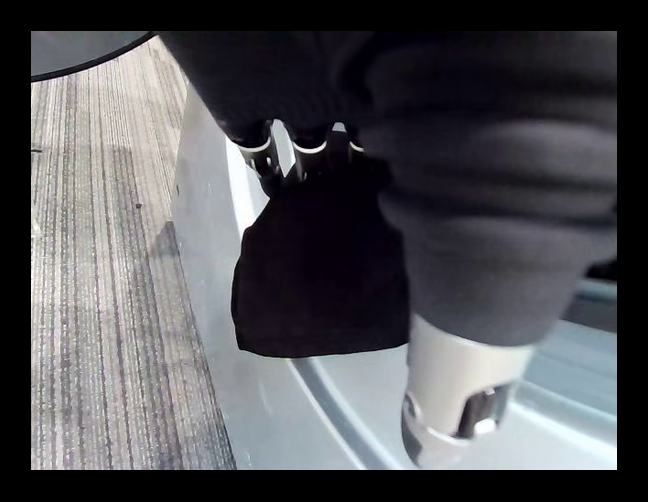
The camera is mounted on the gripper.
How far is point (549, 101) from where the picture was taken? Its depth is about 3.9 cm.
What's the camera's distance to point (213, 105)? I'd say 7.3 cm.
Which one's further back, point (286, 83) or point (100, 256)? Point (100, 256) is further away.
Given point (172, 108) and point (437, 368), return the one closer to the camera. Point (437, 368) is closer.
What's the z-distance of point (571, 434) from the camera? Around 8.6 cm.
